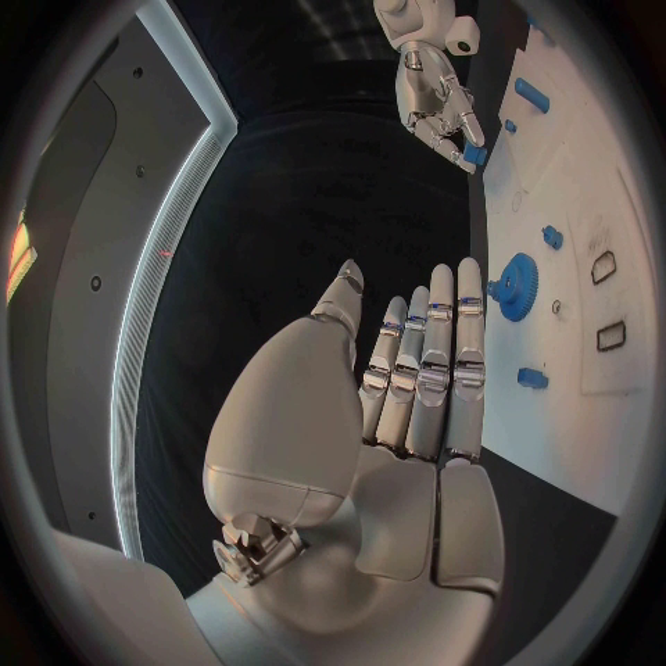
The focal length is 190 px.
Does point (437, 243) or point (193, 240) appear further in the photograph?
point (193, 240)

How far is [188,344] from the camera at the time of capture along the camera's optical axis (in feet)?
2.69

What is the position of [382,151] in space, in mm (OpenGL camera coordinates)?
(222, 709, -747)

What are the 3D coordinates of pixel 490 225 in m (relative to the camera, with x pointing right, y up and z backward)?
(0.253, 0.144, -0.233)

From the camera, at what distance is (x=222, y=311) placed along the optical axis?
2.609 ft

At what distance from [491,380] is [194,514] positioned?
1.34m

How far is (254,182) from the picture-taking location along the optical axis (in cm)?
86.2

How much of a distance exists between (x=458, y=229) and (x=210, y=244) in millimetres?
1197

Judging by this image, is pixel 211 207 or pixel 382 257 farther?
pixel 211 207

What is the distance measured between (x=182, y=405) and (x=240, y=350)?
0.48 meters

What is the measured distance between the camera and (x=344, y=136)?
79.5 cm

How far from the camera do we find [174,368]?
82.5 cm

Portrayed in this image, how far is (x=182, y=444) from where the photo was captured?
76.5 centimetres

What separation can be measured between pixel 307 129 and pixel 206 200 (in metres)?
0.72

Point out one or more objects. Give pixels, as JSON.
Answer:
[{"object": "gear", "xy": [515, 287]}, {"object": "board", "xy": [583, 376]}]

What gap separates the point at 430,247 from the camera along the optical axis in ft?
2.10

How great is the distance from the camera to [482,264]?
0.25 meters
